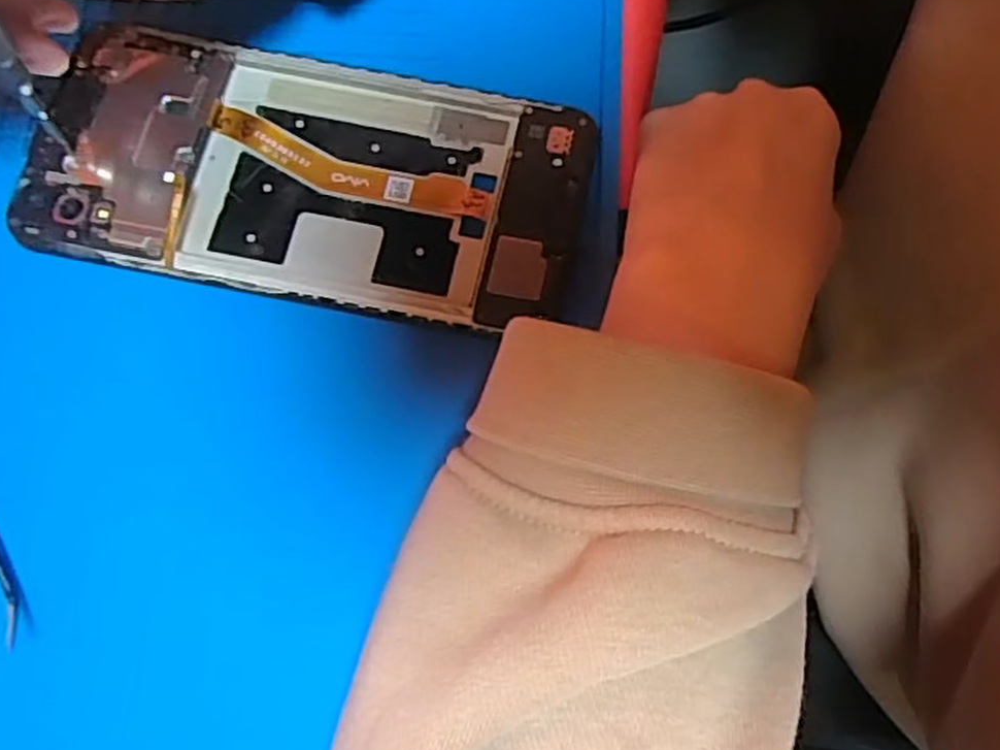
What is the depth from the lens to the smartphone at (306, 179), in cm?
21.6
